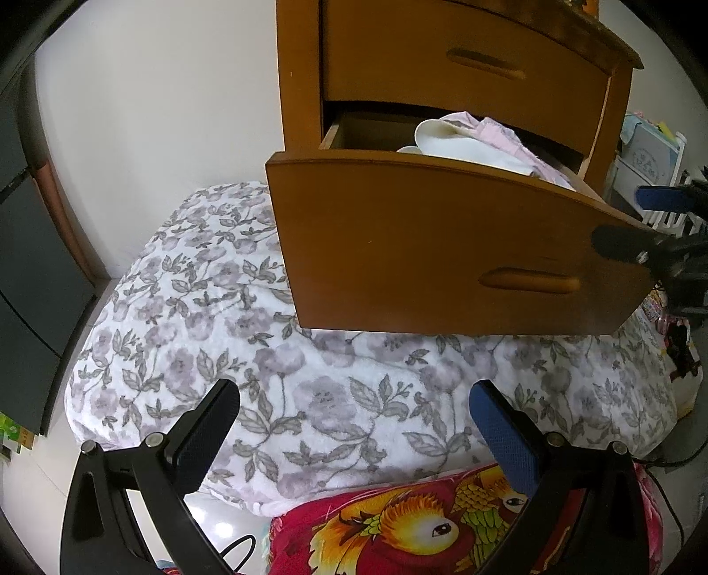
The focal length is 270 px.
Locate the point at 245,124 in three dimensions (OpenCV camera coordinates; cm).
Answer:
(-28.7, -47.7, 56.9)

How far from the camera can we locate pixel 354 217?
0.480 feet

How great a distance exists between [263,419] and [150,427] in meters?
0.172

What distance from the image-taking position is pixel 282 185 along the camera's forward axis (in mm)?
132

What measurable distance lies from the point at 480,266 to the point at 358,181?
0.099 meters

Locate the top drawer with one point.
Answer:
(465, 67)

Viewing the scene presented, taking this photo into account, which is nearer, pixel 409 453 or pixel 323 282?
pixel 323 282

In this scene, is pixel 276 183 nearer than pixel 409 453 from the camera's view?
Yes

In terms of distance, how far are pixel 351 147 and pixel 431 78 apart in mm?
190

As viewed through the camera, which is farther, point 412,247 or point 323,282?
point 323,282

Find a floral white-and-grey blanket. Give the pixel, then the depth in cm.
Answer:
(221,332), 36.8 cm

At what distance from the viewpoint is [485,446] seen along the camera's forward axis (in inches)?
10.52

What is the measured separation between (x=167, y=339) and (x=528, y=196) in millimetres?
472

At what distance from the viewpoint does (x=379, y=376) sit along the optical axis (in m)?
0.332

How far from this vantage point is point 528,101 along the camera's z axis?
0.209 metres

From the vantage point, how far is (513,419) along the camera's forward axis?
0.253 ft

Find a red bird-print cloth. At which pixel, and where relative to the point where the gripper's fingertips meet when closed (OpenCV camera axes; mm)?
(421, 527), offset (44, 109, -4)

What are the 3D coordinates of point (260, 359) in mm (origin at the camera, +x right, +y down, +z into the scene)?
(-123, 74, 343)

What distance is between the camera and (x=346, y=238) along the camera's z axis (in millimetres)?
158

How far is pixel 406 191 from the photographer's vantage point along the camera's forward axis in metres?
0.132
